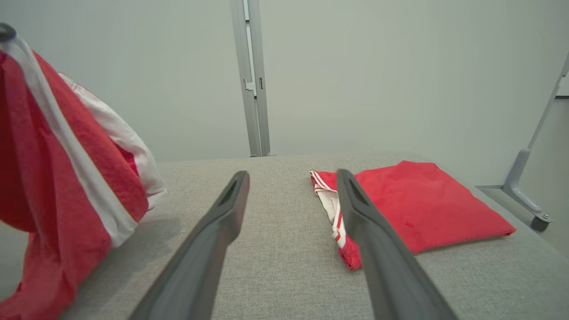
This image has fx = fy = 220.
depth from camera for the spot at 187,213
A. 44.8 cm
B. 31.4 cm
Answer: B
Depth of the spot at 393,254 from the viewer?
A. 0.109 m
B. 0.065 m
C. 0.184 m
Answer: B
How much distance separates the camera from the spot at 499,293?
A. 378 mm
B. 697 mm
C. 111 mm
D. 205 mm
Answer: D
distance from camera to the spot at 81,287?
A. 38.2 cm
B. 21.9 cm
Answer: B
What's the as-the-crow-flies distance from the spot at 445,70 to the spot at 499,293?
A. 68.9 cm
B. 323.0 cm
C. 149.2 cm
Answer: A
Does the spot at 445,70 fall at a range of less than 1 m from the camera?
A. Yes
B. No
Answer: A
